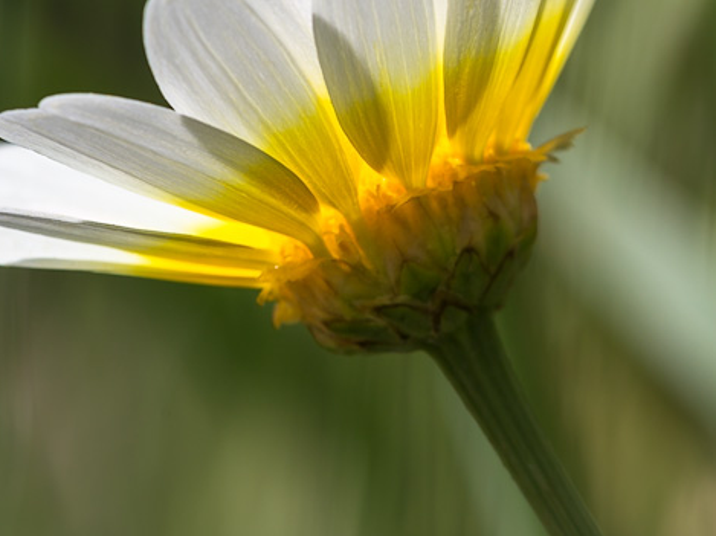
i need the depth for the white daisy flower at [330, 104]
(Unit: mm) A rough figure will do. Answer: 95 millimeters.
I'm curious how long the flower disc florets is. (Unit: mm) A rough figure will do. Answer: 16 millimeters.
